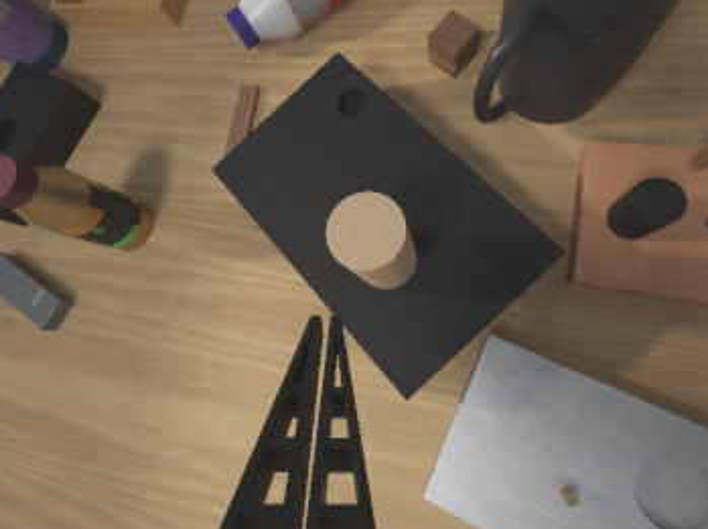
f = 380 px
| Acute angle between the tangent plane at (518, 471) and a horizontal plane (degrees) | 0 degrees |
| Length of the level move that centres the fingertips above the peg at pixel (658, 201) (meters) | 0.17 metres |
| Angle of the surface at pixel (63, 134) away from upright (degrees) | 0 degrees |
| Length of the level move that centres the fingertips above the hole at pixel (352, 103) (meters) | 0.16 metres |
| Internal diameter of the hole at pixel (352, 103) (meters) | 0.02 metres |
